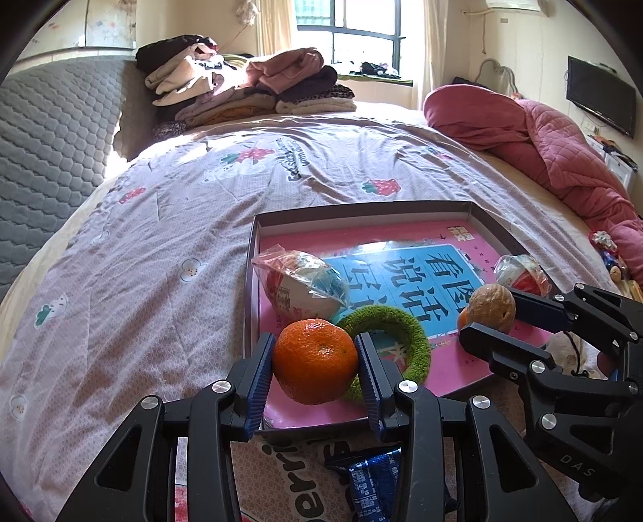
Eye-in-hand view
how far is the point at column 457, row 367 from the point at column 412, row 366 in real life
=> Estimated: 1.9 inches.
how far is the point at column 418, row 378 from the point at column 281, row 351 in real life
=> Estimated: 3.6 inches.
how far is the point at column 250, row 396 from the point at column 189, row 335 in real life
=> Estimated: 5.6 inches.
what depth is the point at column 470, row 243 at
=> The camera is 10.7 inches from the point at column 470, row 243.
